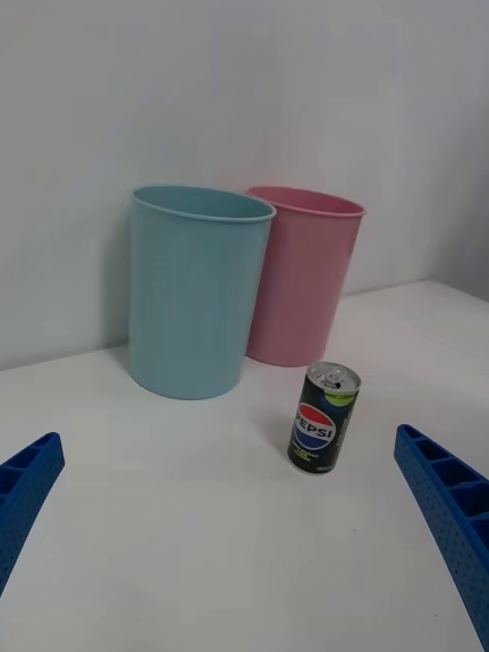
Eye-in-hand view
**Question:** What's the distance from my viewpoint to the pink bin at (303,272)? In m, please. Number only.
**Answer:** 0.557

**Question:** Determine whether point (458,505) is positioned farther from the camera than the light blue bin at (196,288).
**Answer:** No

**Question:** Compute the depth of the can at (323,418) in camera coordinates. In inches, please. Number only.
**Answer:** 16.0

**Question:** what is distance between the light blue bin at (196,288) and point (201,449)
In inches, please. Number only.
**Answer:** 6.3

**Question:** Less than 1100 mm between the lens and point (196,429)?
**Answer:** Yes

